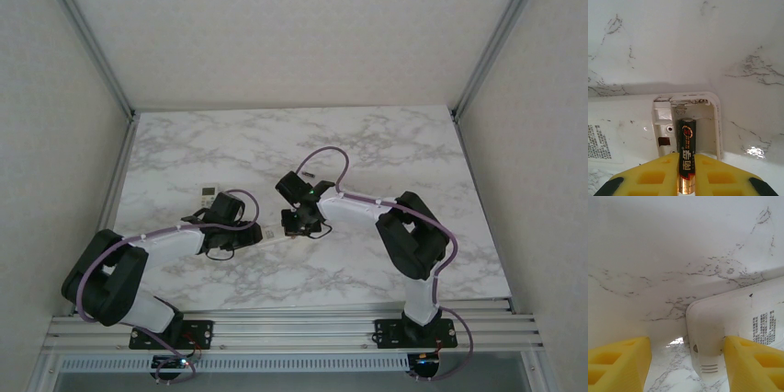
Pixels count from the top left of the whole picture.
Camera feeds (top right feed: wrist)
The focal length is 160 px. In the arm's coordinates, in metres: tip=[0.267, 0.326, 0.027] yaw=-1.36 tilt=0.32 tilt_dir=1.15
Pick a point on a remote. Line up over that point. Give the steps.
Remote: at (617, 123)
Spot straight below the gripper: (687, 161)
Gap right in the picture ≈ -0.044 m
Gap up in the picture ≈ 0.020 m
Picture right, in the arm's axes = (cos(yaw), sin(yaw)) = (cos(-1.36), sin(-1.36)) = (0.209, -0.978)
Picture up, in the arm's axes = (-sin(yaw), cos(yaw)) = (0.978, 0.209)
Move = gap right × picture right + gap up × picture up = -0.044 × (0.209, -0.978) + 0.020 × (0.978, 0.209) = (0.010, 0.047) m
Target = tip + move = (0.267, 0.326) + (0.010, 0.047) = (0.277, 0.373) m
Length of the move = √(0.010² + 0.047²) = 0.048 m
Lined up before moving (within 0.02 m)? 0.048 ≥ 0.02, so no
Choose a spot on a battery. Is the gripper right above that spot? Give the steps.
Battery: at (687, 136)
Spot straight below the gripper: (687, 161)
Gap right in the picture ≈ -0.001 m
Gap up in the picture ≈ 0.016 m
Picture right, in the arm's axes = (cos(yaw), sin(yaw)) = (cos(-1.36), sin(-1.36)) = (0.209, -0.978)
Picture up, in the arm's axes = (-sin(yaw), cos(yaw)) = (0.978, 0.209)
Move = gap right × picture right + gap up × picture up = -0.001 × (0.209, -0.978) + 0.016 × (0.978, 0.209) = (0.015, 0.004) m
Target = tip + move = (0.267, 0.326) + (0.015, 0.004) = (0.282, 0.330) m
Length of the move = √(0.015² + 0.004²) = 0.016 m
Lined up (within 0.02 m)? 0.016 < 0.02, so yes
